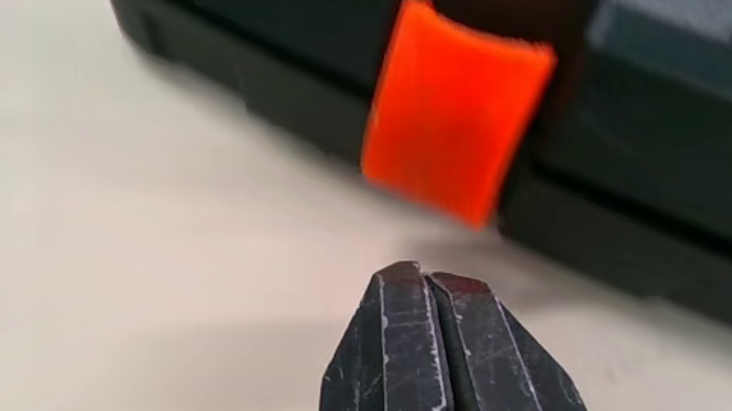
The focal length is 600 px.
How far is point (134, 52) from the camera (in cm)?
17.6
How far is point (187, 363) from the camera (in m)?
0.118
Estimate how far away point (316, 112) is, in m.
0.145
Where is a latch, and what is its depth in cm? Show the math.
Location: (456, 108)
Edge pixels: (409, 198), (480, 32)
Apparent size = √((480 - 409)² + (198 - 32)²) = 181 px
True size ≈ 3.5 cm
Depth = focal length × true size / apparent size = 600 × 3.5 / 181 = 11.6 cm
